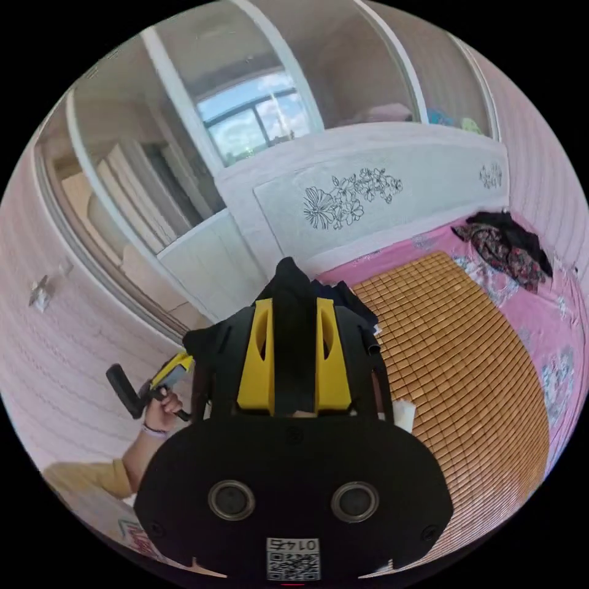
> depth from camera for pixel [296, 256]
~27.1 inches
